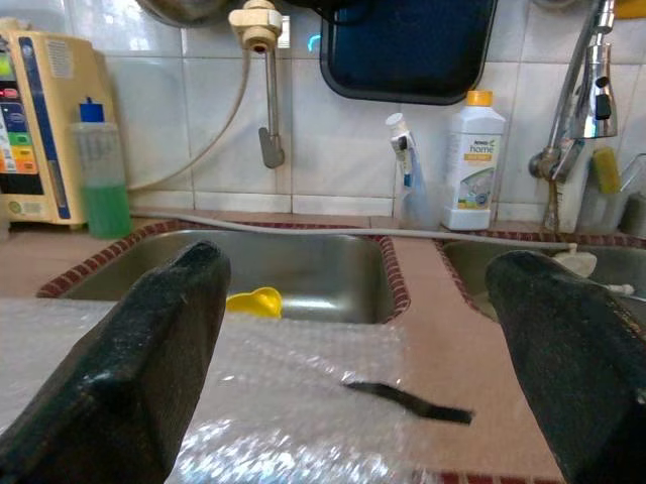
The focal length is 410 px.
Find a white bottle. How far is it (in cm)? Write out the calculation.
Location: (476, 126)
Endpoints: (448, 157), (496, 162)
Apparent span = √((496 − 448)² + (162 − 157)²) = 48 px
True span ≈ 7.5 cm
Distance = focal length × true span ÷ apparent span = 410 × 7.5 ÷ 48 = 64.1 cm
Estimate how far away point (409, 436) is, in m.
0.257
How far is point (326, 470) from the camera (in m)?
0.234
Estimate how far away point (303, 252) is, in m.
0.697
